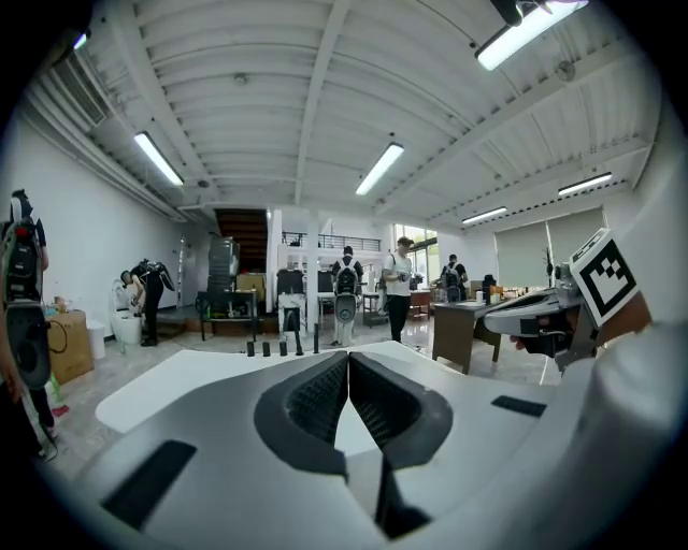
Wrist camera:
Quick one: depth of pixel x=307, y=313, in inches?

116.6 in.

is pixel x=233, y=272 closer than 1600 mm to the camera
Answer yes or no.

No.

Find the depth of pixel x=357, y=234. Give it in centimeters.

624.2 cm.

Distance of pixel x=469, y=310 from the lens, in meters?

1.214 m.

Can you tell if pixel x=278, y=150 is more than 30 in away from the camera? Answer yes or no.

Yes.

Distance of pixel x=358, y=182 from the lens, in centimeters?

264.4 cm.

